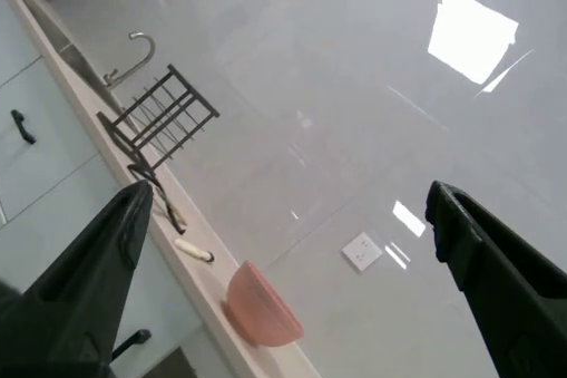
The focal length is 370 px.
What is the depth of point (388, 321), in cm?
98.8
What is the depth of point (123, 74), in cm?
147.3
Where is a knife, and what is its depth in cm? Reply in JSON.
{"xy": [194, 251], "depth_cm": 59.9}
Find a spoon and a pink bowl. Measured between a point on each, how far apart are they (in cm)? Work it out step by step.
Spoon: pixel (163, 201), depth ≈ 68.5 cm
Pink bowl: pixel (263, 303), depth ≈ 50.5 cm
Offset across the image ≈ 23.7 cm
Depth offset = 68.5 - 50.5 = 18.0 cm
Straight-line distance = √(offset across the image² + depth offset²) = √(23.7² + 18.0²) = 29.8 cm
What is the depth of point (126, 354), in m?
0.51
